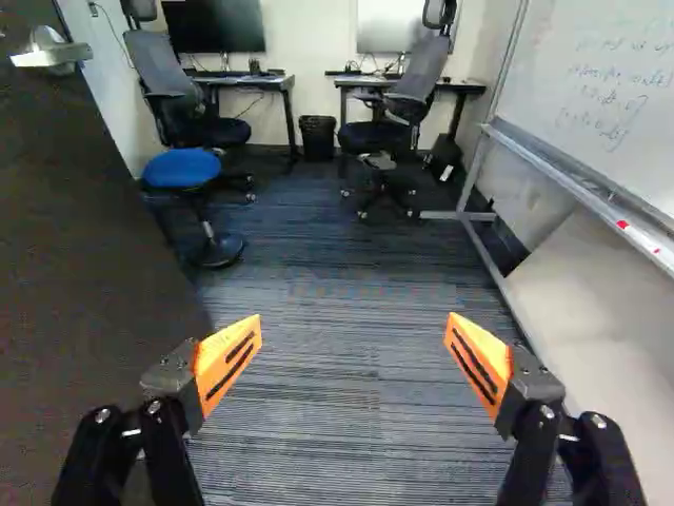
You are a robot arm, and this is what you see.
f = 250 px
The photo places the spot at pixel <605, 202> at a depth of 0.70 metres.
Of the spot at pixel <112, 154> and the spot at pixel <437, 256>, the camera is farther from the spot at pixel <437, 256>.
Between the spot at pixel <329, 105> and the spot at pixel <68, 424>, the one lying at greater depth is the spot at pixel <329, 105>.
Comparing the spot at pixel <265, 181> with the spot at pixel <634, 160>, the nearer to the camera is the spot at pixel <634, 160>.
